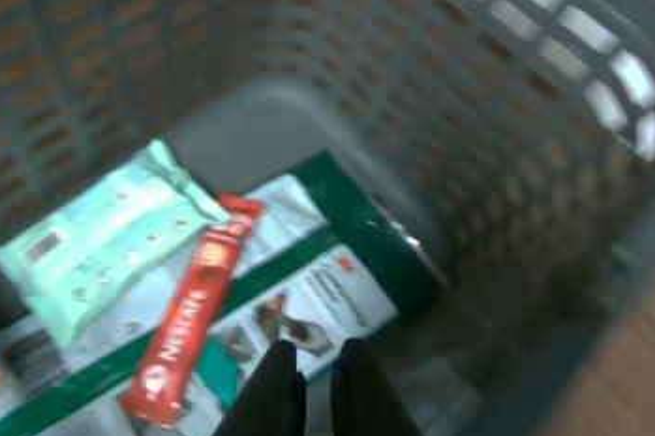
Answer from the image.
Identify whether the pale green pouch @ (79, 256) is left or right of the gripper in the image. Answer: Left, judging by the image.
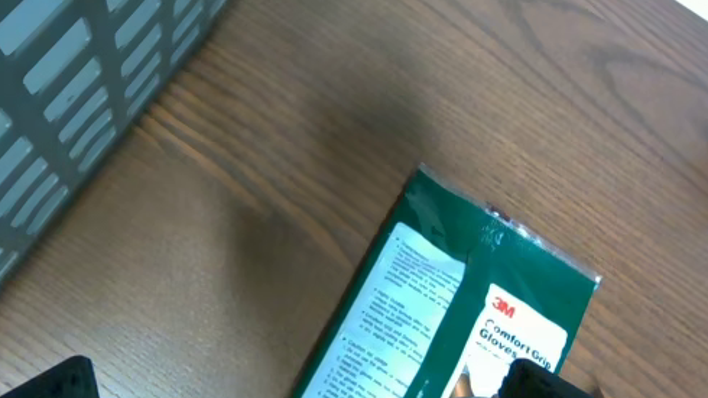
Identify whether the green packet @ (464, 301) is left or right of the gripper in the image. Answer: Right, judging by the image.
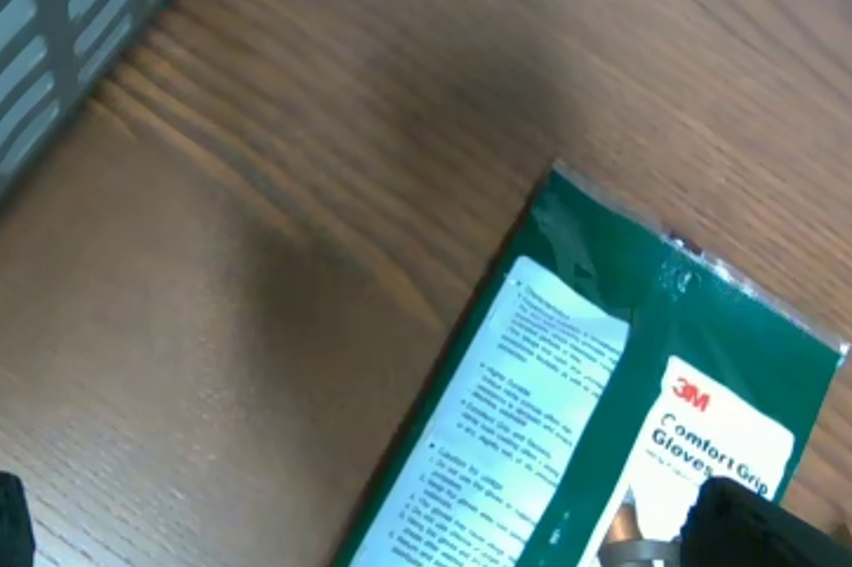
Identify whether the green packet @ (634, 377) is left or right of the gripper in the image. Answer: Right, judging by the image.
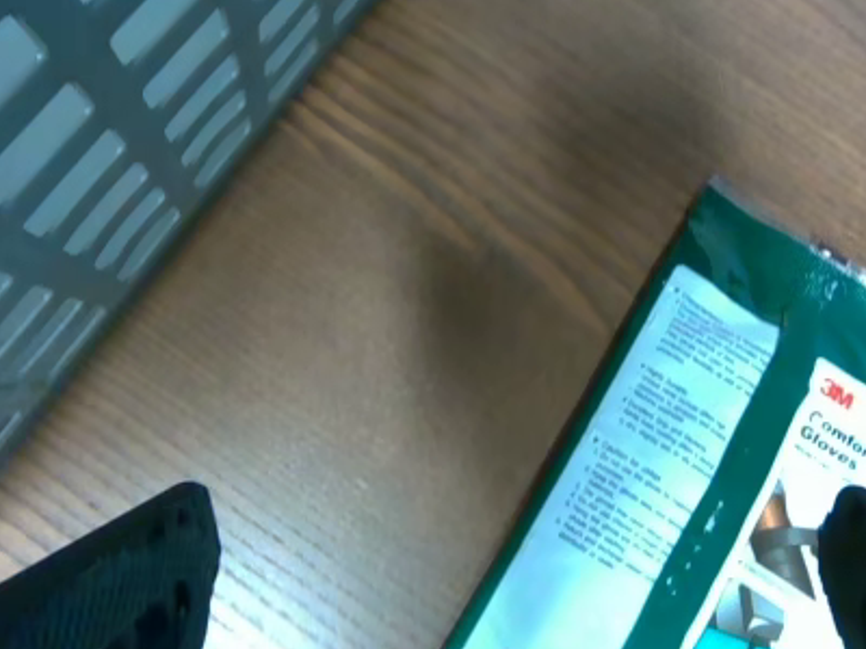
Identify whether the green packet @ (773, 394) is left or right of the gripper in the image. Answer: Right, judging by the image.
